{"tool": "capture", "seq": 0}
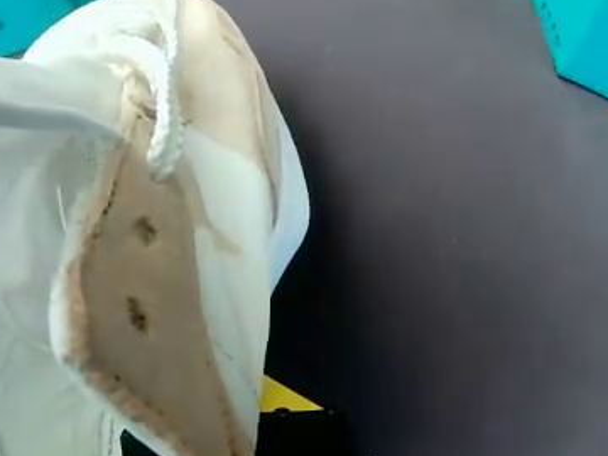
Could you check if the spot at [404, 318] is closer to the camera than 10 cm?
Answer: no
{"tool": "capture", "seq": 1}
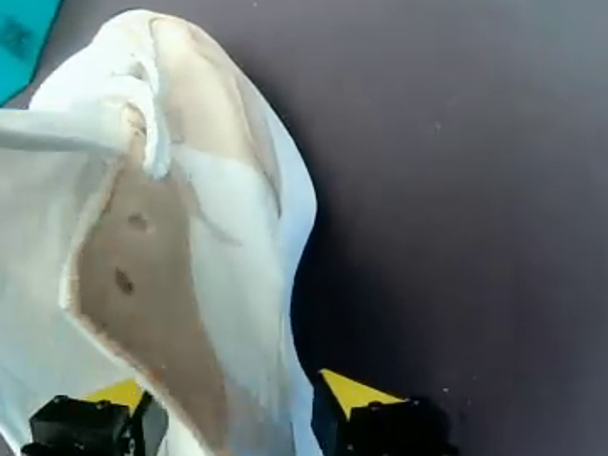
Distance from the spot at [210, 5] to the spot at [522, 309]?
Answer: It's about 26.2 cm.
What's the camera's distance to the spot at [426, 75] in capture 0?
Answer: Estimated at 20.5 cm.
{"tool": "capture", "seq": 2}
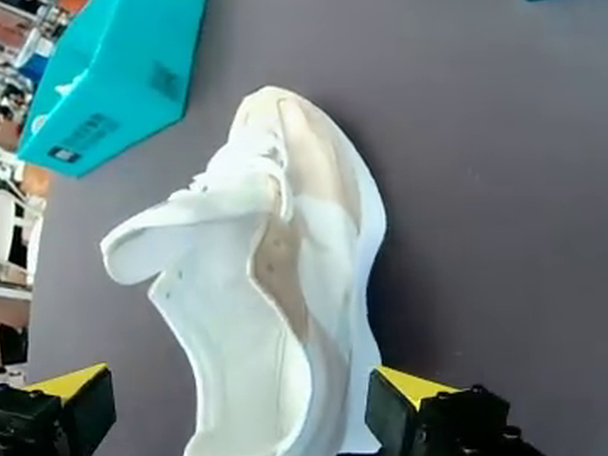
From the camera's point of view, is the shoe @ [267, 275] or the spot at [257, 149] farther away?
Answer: the spot at [257, 149]
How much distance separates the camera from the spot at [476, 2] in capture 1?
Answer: It's about 17.1 cm away.
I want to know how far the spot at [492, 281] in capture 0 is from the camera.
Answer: 17.0 cm or so.
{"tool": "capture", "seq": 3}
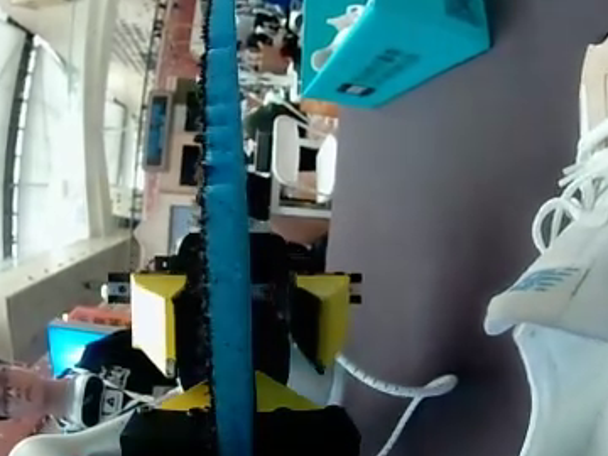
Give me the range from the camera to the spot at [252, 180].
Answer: Roughly 243.9 cm from the viewpoint.
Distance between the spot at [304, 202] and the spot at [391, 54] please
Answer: Close to 231.6 cm.
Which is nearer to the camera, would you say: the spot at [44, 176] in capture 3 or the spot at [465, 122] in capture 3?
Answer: It looks like the spot at [465, 122] in capture 3 is nearer.
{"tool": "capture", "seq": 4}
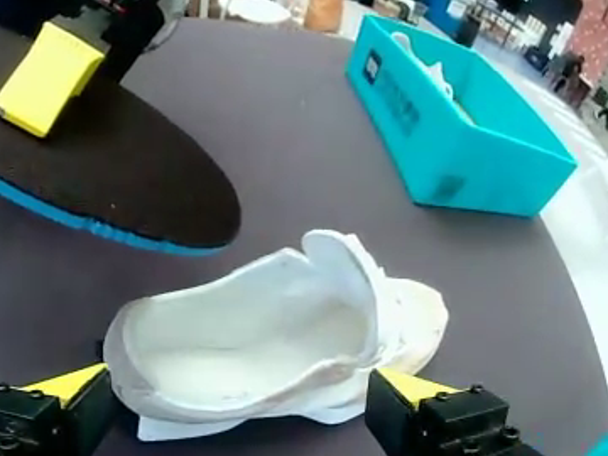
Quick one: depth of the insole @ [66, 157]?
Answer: Maybe 8.8 cm.
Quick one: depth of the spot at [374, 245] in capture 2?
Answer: It's about 23.4 cm away.
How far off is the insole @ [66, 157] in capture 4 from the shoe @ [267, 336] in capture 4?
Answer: That's roughly 19.7 cm.
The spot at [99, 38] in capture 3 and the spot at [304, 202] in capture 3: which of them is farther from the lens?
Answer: It's the spot at [99, 38] in capture 3.
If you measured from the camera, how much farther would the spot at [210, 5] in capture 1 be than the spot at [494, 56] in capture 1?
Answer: About 5.0 cm.
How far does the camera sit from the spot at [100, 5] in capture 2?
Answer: It's roughly 49.6 cm from the lens.
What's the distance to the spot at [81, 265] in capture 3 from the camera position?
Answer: It's about 655.2 cm away.
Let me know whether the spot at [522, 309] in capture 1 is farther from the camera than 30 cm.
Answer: no
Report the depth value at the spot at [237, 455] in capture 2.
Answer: About 15.1 cm from the camera.
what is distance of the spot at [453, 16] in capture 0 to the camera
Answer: Roughly 21.8 cm.
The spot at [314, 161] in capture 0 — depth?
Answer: 19.6 cm from the camera.
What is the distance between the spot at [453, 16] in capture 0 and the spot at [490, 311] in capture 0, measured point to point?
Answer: That's roughly 20.8 cm.
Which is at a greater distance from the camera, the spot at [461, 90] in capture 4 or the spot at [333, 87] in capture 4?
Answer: I'd go with the spot at [461, 90] in capture 4.
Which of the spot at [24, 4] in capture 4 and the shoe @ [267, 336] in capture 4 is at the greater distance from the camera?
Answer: My answer is the shoe @ [267, 336] in capture 4.
